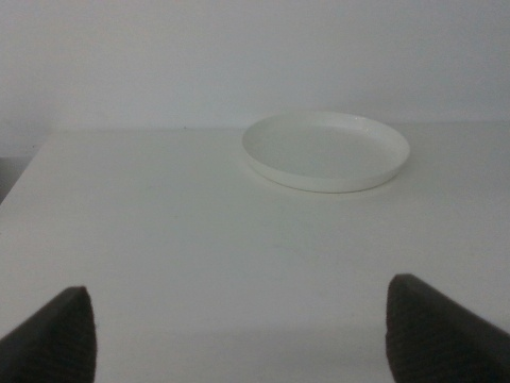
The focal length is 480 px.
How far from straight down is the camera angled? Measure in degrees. 61
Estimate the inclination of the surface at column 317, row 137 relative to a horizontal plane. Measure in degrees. 3
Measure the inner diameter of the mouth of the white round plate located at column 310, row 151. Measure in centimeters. 17.2
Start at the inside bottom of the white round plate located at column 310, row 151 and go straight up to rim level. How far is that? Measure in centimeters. 1.7
